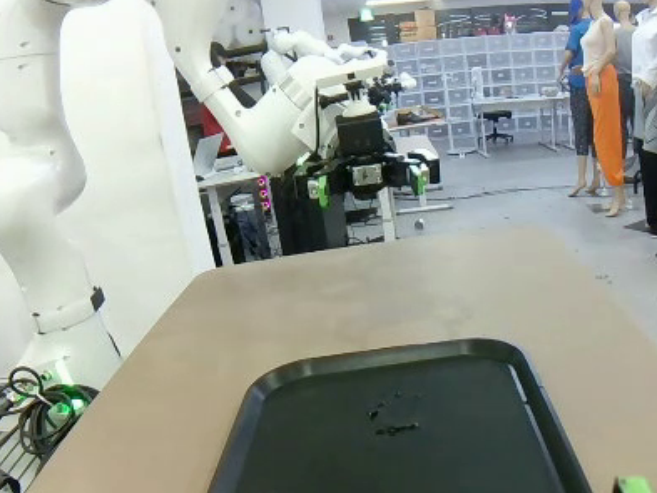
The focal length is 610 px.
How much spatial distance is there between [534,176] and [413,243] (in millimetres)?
4812

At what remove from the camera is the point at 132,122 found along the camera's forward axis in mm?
1904

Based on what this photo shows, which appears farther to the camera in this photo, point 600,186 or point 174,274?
point 600,186

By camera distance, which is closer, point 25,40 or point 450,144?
point 25,40

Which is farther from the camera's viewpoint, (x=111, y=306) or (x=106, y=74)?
(x=111, y=306)

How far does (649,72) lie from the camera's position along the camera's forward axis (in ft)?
11.14

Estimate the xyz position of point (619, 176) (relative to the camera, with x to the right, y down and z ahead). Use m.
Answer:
(2.188, -0.576, 4.257)

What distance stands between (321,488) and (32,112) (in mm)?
679

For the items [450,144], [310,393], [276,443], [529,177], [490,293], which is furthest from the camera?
[450,144]

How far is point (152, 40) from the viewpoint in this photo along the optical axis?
6.119 ft

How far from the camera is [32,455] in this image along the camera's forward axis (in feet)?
2.43

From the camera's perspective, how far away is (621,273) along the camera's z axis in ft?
10.06

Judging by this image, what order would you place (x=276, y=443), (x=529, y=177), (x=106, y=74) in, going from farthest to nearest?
(x=529, y=177), (x=106, y=74), (x=276, y=443)

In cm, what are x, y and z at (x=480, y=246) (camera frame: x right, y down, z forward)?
(22.8, -0.2, 89.9)

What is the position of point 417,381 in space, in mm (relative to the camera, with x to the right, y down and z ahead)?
(76, 118, 517)

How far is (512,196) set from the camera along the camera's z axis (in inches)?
200.02

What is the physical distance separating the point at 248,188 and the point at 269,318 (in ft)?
10.46

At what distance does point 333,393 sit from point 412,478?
0.502 feet

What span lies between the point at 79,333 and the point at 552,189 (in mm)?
4874

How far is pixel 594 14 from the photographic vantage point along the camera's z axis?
420.1 centimetres

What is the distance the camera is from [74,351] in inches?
33.71

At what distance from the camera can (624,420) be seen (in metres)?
0.40

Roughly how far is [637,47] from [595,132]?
2.926 ft
